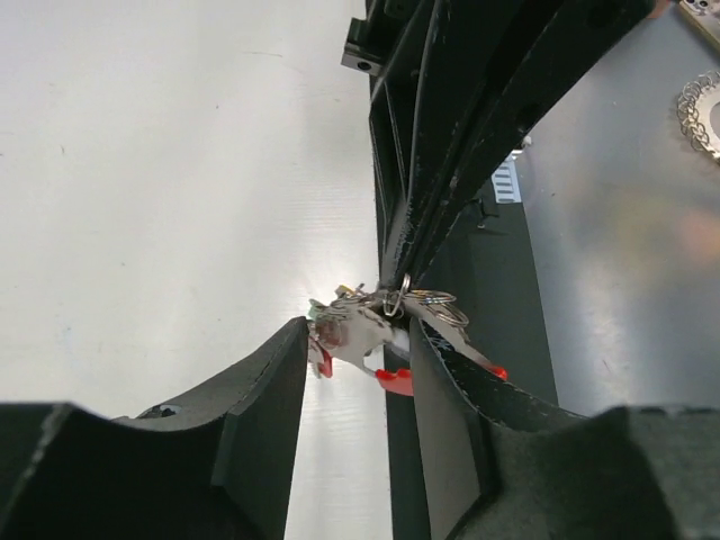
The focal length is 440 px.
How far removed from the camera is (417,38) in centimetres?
15.0

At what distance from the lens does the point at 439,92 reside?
136mm

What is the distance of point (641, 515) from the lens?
0.031 m

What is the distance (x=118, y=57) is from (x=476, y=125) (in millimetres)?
548

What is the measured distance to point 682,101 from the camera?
0.553 meters

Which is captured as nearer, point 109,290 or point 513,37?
point 513,37

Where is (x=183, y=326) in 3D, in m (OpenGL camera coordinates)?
(-0.171, -0.048, -0.422)

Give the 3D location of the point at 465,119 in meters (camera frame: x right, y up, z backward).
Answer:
(0.033, 0.051, -0.142)

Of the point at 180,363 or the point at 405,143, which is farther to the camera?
the point at 180,363

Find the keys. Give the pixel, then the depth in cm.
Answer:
(358, 324), 20.5 cm

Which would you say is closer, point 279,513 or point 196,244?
point 279,513

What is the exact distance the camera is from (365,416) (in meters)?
0.406

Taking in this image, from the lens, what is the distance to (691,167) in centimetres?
52.4

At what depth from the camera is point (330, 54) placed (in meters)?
0.549

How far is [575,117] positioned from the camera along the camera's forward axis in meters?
0.538

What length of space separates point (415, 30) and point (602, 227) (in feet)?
1.385

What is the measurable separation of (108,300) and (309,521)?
279 millimetres

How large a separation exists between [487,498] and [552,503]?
0.019 meters
